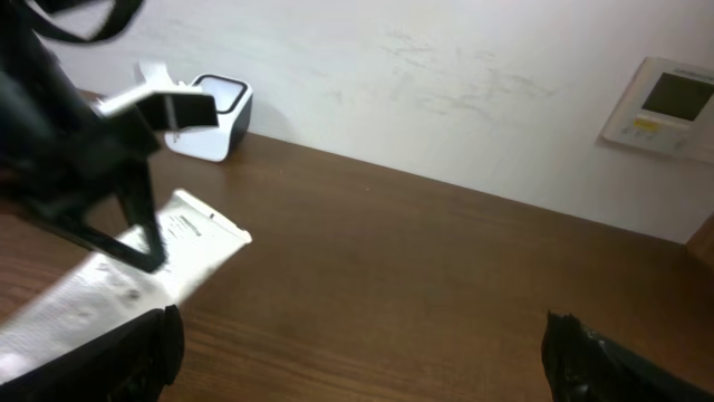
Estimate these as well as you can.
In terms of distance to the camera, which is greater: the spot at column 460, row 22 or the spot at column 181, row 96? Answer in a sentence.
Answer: Comparing how far the spot at column 460, row 22 and the spot at column 181, row 96 are from the camera, the farther is the spot at column 460, row 22.
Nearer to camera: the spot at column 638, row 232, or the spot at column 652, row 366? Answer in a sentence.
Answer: Measured from the camera, the closer of the spot at column 638, row 232 and the spot at column 652, row 366 is the spot at column 652, row 366.
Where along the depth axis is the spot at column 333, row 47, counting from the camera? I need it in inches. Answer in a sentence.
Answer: The spot at column 333, row 47 sits 21.9 inches from the camera.
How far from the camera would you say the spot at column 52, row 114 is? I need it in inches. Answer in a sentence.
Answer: The z-distance from the camera to the spot at column 52, row 114 is 7.1 inches.
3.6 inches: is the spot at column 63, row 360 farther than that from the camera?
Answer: No
